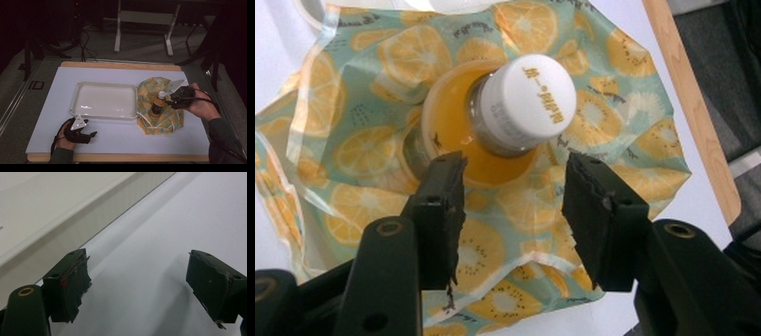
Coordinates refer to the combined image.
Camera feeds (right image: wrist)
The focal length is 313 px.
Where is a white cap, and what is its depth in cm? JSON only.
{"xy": [528, 95], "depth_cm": 10.2}
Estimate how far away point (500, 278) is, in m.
0.194
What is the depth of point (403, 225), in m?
0.071
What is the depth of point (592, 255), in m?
0.081
